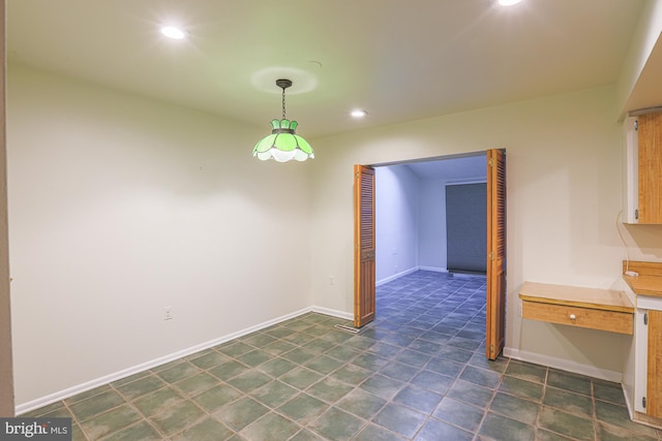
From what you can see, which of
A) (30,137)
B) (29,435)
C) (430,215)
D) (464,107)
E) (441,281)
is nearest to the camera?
(29,435)

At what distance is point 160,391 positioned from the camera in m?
2.79

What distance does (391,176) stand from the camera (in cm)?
730

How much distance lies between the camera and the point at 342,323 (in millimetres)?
4484

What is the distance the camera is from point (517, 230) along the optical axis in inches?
133

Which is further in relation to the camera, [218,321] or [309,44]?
[218,321]

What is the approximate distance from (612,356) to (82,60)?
16.4 feet

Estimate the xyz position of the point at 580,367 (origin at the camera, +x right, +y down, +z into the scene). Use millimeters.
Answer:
(2317, 1362, 3035)

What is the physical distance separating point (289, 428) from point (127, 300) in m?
1.93

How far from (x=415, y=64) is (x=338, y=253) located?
289 centimetres

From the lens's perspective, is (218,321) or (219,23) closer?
(219,23)

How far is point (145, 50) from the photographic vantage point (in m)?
2.31

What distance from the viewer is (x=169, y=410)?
8.26 feet

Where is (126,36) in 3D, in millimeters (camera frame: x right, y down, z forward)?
(-1335, -1203, 2139)

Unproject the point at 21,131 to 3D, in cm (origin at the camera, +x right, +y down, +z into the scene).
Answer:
(-237, -68, 250)

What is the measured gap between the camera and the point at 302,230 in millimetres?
4957

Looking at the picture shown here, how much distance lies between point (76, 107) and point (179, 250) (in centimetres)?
156

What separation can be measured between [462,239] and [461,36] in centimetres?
633

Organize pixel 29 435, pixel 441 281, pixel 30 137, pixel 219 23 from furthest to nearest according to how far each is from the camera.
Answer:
pixel 441 281, pixel 30 137, pixel 219 23, pixel 29 435

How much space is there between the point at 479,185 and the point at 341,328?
5.29m

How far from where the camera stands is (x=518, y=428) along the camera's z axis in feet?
7.45

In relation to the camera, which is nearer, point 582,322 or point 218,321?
point 582,322

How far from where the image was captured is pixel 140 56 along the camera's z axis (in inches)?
94.7
